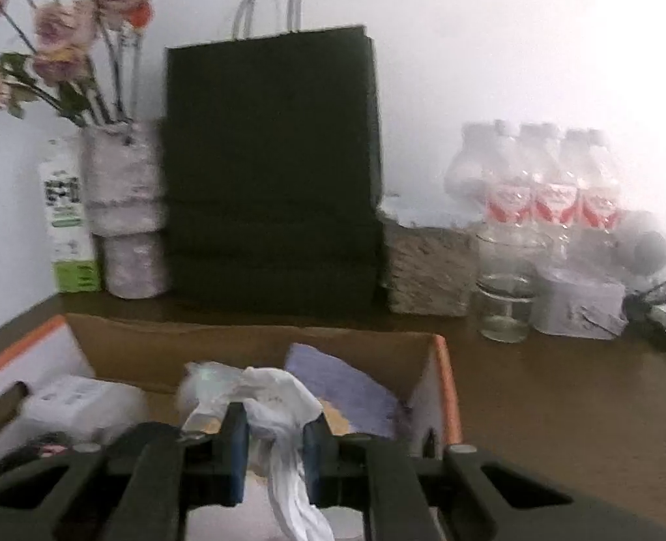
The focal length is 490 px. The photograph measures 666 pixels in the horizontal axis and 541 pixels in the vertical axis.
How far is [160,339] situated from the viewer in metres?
0.386

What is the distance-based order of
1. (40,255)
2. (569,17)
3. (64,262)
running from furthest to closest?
(40,255)
(64,262)
(569,17)

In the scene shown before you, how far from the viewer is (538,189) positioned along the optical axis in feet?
1.809

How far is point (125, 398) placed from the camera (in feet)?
1.057

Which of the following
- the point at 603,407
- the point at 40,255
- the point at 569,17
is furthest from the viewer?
the point at 40,255

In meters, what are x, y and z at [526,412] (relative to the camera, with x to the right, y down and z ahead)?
(0.165, 0.116, 0.374)

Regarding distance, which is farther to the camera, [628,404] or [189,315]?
[189,315]

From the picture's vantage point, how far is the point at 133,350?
39.4 cm

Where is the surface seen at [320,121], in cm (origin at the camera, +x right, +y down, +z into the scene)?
(-1.1, -16.1, 50.7)

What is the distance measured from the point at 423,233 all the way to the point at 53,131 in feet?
2.027

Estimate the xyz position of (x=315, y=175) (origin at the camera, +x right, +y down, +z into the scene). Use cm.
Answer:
(-1.8, -10.4, 52.5)

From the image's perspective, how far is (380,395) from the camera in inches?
13.73

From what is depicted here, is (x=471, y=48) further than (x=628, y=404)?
Yes

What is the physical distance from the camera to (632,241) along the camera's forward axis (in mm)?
531

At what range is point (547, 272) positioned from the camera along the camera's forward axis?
20.31 inches

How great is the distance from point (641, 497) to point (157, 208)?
0.607 metres

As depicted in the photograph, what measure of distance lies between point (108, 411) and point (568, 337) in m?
0.469

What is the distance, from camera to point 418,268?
1.783 feet

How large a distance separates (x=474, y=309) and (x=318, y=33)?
14.22 inches

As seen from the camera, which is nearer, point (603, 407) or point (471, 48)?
point (603, 407)

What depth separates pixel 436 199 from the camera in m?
0.584

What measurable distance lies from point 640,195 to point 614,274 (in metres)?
0.133

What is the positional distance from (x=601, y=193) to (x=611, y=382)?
24.4 cm
